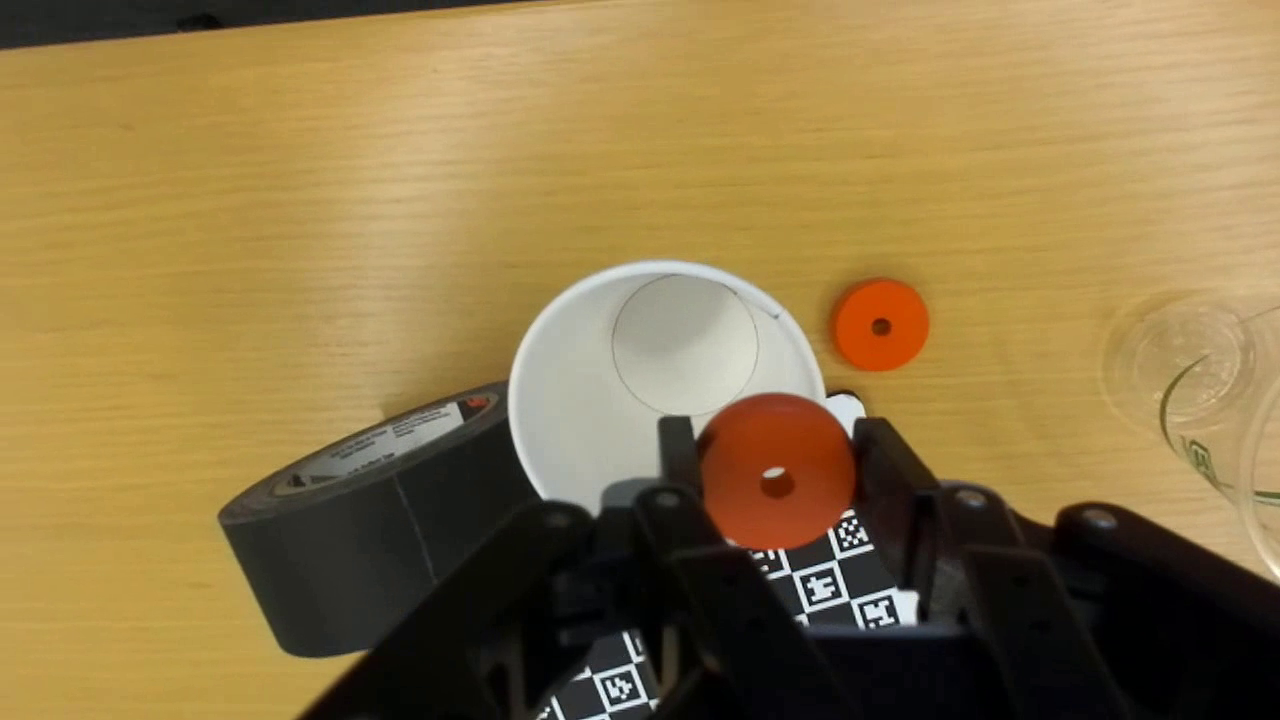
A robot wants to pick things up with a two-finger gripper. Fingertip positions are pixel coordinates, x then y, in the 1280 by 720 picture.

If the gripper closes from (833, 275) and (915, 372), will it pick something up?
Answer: Yes

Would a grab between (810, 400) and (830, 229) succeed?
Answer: No

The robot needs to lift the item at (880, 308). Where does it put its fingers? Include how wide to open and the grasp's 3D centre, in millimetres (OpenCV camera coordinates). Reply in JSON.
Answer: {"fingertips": [[823, 374], [931, 268]], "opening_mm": 59, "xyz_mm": [93, -17, 294]}

